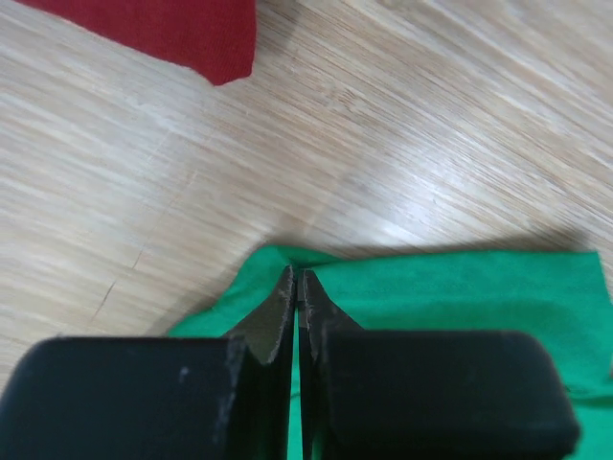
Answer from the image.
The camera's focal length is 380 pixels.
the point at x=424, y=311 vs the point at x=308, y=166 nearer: point at x=308, y=166
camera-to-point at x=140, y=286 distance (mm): 174
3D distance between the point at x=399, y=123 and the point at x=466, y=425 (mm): 120
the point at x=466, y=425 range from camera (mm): 29
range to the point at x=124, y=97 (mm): 131
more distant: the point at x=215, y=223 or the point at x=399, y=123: point at x=215, y=223
